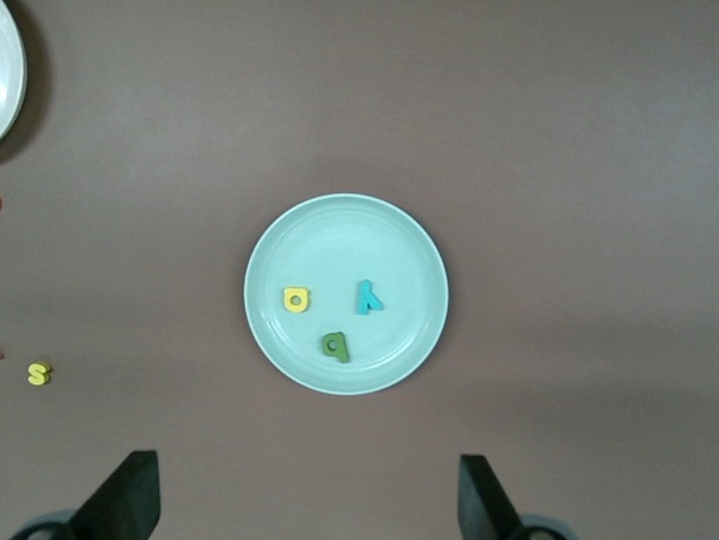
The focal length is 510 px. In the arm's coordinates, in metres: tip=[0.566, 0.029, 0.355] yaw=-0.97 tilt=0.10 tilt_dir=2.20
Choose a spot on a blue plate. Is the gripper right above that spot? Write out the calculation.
Blue plate: pixel (372, 271)
Spot straight below the gripper: (368, 298)
Gap right in the image ≈ 0.003 m
Gap up in the image ≈ 0.026 m
Image right, in the arm's axes = (cos(yaw), sin(yaw)) = (cos(-0.97), sin(-0.97)) = (0.565, -0.825)
Image up, in the arm's axes = (-sin(yaw), cos(yaw)) = (0.825, 0.565)
Move = gap right × image right + gap up × image up = 0.003 × (0.565, -0.825) + 0.026 × (0.825, 0.565) = (0.023, 0.012) m
New position = tip + move = (0.566, 0.029) + (0.023, 0.012) = (0.589, 0.041) m
Distance to move = √(0.023² + 0.012²) = 0.026 m
Lined up (within 0.02 m)? 0.026 ≥ 0.02, so no
